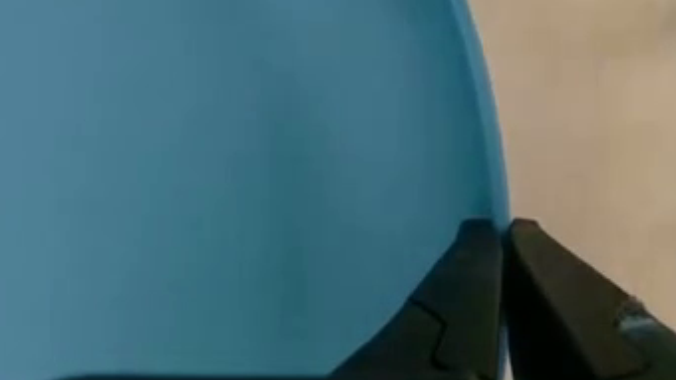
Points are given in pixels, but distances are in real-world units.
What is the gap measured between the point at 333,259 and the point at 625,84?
4.05 inches

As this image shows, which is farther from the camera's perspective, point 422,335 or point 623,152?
point 623,152

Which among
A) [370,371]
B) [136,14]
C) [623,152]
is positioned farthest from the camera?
[623,152]

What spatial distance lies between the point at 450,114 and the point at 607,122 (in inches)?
3.25

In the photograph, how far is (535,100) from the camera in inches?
6.63

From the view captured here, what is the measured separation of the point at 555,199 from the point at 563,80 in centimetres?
3.3

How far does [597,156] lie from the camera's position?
171mm

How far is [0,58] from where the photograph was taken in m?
0.147

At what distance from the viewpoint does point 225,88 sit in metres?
0.135

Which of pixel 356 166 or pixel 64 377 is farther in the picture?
pixel 64 377

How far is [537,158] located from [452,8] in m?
0.074

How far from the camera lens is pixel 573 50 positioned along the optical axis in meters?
0.170

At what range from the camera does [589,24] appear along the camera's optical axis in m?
0.170

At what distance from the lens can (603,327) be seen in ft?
0.213

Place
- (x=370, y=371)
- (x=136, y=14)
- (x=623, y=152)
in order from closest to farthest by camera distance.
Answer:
(x=370, y=371) < (x=136, y=14) < (x=623, y=152)

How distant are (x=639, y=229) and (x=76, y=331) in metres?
0.143

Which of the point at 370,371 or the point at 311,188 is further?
the point at 311,188

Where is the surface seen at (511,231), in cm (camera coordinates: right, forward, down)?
(2.6, 9.5, 0.6)

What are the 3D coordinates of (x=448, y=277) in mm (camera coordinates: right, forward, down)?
(14, 79, 11)

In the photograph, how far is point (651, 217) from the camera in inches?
6.80

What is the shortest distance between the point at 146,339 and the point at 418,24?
88 millimetres

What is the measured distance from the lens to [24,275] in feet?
0.500

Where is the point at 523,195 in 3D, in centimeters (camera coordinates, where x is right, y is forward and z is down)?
(5.0, 16.8, 0.2)
